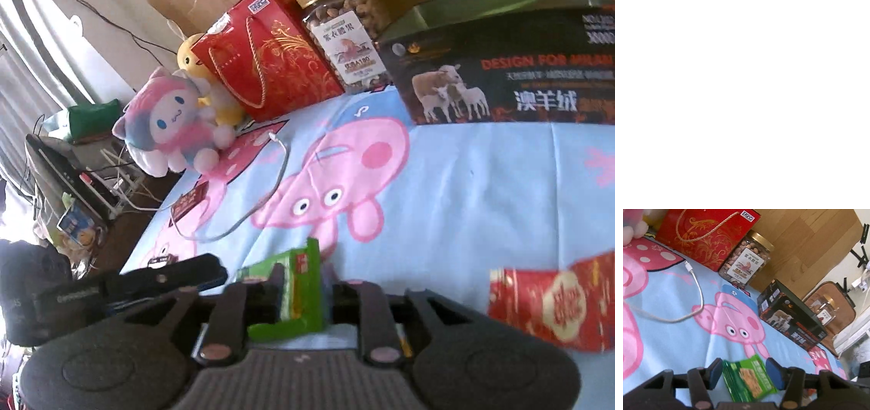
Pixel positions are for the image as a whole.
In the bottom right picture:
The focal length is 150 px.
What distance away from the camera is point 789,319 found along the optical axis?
1.137ft

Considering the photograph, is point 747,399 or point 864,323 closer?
point 747,399

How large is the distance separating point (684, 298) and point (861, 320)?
0.907 meters

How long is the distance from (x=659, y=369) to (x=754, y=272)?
335 mm

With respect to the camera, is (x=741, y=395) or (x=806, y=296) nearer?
(x=741, y=395)

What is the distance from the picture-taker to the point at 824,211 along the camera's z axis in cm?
38.9

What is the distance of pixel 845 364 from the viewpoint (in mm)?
681

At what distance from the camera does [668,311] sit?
0.179m

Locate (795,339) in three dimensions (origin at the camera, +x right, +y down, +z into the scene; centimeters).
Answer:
(13.3, 8.0, 37.7)

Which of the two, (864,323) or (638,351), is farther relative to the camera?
(864,323)

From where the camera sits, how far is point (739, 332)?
0.252 meters

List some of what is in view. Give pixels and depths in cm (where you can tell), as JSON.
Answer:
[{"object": "sheet", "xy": [674, 345], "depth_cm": 15.0}, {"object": "white cable", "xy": [672, 320]}, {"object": "red gift bag", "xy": [705, 231], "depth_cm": 31.6}, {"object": "plush toy", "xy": [624, 217]}]

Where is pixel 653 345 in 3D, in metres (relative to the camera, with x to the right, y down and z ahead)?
(-0.100, 0.036, 0.132)

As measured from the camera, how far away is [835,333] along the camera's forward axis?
741mm

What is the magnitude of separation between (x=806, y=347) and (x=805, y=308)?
13.4cm

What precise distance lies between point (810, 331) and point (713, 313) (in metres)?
0.262

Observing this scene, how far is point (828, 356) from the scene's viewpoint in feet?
1.711

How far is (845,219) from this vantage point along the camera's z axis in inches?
15.54
